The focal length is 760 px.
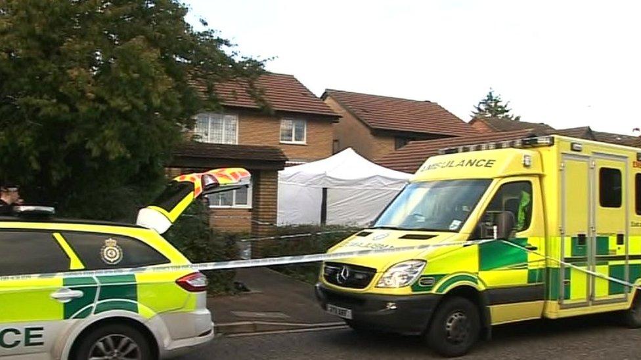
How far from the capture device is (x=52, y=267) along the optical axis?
21.2ft

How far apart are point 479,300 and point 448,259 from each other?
0.67 meters

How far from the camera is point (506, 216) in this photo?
337 inches

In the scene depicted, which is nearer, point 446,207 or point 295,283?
point 446,207

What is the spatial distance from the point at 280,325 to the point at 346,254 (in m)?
2.31

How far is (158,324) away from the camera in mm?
6711

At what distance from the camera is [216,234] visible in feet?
43.7

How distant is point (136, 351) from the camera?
664 cm

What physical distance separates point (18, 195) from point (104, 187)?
1.10 m

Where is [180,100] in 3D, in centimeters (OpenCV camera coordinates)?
(-194, -110, 1045)

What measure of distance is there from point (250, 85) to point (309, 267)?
4.22m

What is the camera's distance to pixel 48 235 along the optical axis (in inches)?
259

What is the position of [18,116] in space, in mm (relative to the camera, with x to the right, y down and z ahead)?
(-3636, -766, 9078)

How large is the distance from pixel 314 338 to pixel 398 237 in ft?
6.23

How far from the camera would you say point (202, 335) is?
7.00 metres

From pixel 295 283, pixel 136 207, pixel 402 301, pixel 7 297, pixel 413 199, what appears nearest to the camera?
pixel 7 297

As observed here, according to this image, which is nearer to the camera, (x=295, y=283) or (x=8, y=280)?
(x=8, y=280)

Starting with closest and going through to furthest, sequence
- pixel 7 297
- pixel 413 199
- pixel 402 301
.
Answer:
1. pixel 7 297
2. pixel 402 301
3. pixel 413 199

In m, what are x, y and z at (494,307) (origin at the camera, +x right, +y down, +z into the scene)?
(1.98, 1.45, 8.59)

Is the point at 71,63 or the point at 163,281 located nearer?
the point at 163,281

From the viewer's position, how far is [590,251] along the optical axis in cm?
969

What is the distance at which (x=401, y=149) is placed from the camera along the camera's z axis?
28.8 m

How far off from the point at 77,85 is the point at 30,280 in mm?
2973
